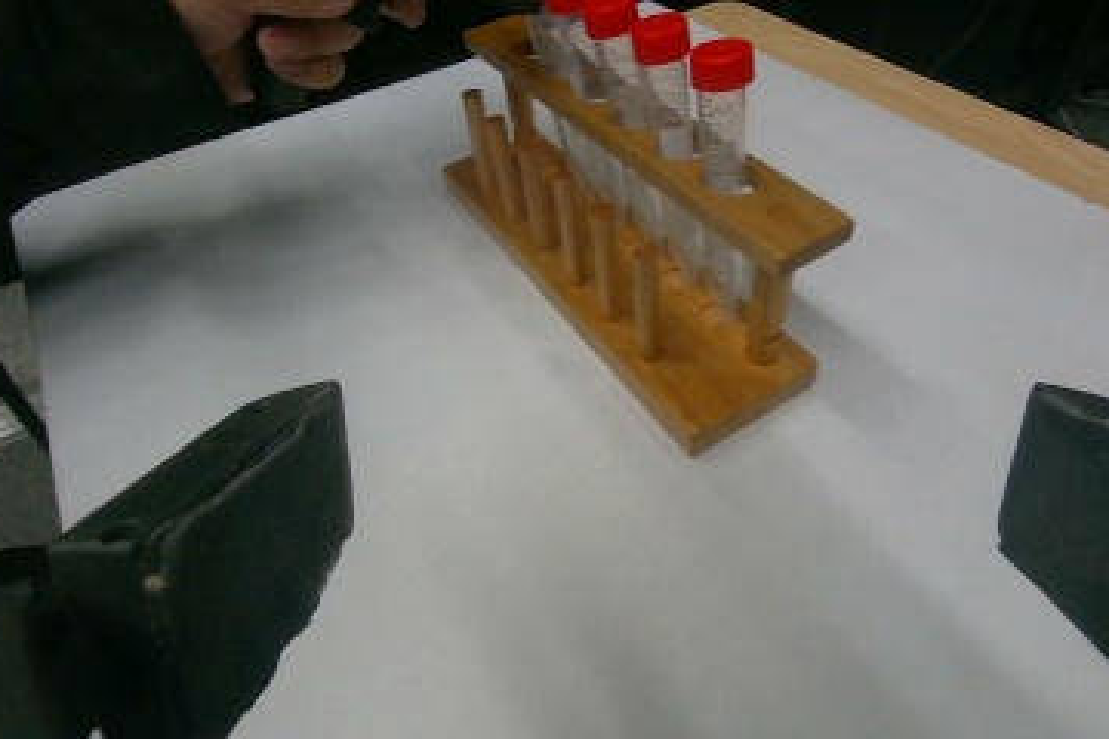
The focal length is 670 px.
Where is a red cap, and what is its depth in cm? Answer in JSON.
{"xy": [722, 56], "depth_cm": 21.3}
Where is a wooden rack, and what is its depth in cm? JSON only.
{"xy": [710, 367], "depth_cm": 28.1}
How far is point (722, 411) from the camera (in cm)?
26.4
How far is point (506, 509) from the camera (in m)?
0.257
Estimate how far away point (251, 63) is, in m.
0.314
